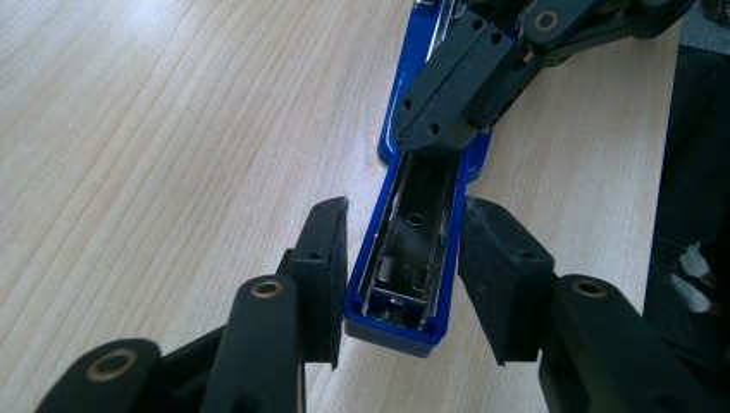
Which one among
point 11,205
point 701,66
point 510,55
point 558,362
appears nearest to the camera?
point 558,362

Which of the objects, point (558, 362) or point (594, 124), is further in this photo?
point (594, 124)

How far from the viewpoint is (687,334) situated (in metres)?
0.212

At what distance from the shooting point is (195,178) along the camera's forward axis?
18.0 centimetres

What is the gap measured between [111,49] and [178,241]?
12.5 cm

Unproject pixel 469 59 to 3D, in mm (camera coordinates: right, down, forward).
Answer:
(28, -40, 100)

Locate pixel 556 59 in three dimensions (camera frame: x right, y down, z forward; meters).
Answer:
(0.052, -0.040, 0.101)

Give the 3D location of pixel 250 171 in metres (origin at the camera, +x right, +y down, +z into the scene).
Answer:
(-0.055, -0.017, 0.180)

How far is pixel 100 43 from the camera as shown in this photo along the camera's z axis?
8.22 inches

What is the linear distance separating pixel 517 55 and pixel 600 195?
0.338 ft

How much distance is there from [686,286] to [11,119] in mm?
391

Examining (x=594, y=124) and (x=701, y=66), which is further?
(x=701, y=66)

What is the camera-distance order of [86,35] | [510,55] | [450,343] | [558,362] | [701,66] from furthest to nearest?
[701,66], [86,35], [450,343], [510,55], [558,362]

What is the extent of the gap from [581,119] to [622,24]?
0.097 meters

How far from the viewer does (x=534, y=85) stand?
0.189 metres

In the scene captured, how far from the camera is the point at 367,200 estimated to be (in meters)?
0.173

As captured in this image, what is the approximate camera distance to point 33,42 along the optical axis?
0.211 metres

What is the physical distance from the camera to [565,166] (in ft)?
0.572

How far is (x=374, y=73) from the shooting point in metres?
0.195

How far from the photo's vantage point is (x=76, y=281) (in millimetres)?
166

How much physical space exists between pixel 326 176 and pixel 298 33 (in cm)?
8.8

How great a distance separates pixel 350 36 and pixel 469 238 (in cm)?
15.5
